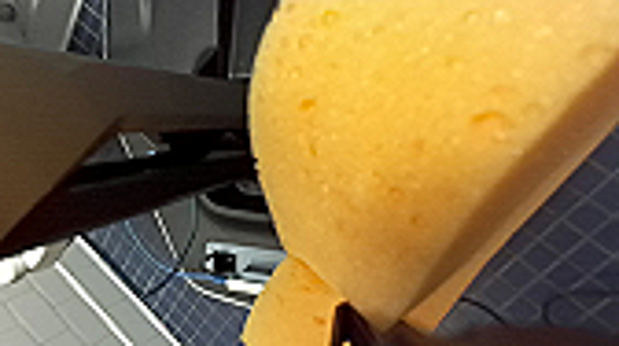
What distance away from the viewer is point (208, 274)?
0.448 meters

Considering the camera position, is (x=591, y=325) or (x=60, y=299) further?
(x=60, y=299)

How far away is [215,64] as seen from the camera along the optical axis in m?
0.458

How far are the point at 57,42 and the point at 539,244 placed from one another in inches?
51.38

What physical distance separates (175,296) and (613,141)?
3.620 feet

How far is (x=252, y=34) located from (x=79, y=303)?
3.171ft

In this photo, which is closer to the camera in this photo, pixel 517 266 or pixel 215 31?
pixel 215 31

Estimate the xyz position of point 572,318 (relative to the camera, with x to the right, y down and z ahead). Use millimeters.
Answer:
(540, 284, 634)

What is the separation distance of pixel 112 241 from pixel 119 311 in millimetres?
222

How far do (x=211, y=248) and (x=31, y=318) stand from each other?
2.493 ft

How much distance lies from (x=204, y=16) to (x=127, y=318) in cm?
95.9

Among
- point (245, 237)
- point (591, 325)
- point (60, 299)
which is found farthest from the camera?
point (60, 299)

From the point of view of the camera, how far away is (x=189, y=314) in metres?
0.964

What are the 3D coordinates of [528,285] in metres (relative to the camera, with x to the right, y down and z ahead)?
(0.465, 0.224, 0.653)

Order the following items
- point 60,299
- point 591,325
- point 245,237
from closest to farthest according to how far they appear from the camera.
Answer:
point 245,237, point 591,325, point 60,299

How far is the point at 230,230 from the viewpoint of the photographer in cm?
45.4

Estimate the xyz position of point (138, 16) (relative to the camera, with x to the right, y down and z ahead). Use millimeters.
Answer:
(-257, -252, 506)

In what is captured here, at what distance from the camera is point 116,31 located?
1.716 feet

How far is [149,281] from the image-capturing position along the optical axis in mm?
1016

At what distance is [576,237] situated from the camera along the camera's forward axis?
1.999 ft

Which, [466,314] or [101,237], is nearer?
[466,314]

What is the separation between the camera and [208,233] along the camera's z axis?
1.537ft

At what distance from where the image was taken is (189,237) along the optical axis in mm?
481
